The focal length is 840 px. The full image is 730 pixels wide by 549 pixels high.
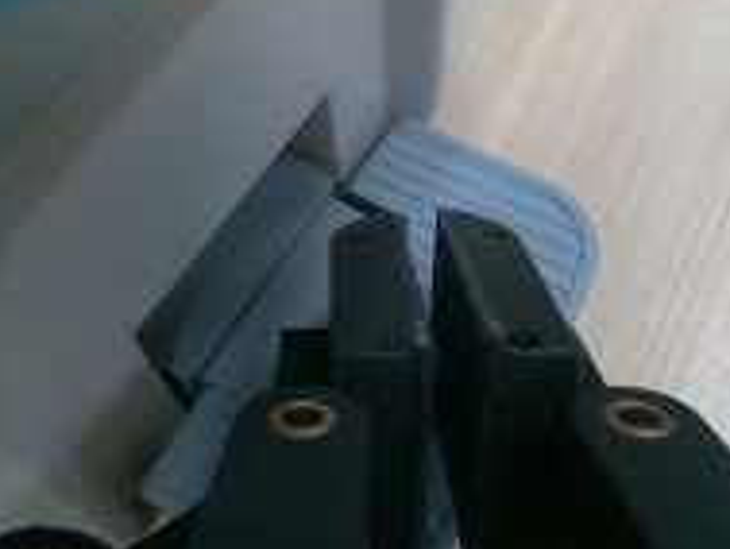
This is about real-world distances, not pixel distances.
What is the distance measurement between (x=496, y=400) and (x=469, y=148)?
0.06 metres

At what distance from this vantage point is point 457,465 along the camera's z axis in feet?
0.27

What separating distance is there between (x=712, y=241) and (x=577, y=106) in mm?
33

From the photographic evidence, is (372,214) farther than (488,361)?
Yes

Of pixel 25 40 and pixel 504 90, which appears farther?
pixel 504 90

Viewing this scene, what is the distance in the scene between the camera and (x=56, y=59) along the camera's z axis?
6.3 centimetres

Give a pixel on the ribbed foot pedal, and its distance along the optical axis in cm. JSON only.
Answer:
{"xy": [500, 195], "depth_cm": 12.7}

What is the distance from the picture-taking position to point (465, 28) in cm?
15.5

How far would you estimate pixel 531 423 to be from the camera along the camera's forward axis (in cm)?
7.4

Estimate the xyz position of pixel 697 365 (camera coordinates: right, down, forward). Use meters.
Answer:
(0.047, 0.013, 0.122)

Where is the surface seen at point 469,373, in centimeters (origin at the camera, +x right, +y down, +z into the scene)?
(1.0, 0.9, 8.0)

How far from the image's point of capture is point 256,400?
7.3 centimetres

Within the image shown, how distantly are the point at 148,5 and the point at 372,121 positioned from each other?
60mm

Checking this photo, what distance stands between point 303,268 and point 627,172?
0.196 feet

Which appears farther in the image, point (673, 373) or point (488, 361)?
point (673, 373)

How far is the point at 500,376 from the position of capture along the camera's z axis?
0.07 m

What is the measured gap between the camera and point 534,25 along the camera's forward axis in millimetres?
155

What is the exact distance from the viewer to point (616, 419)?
2.76 inches
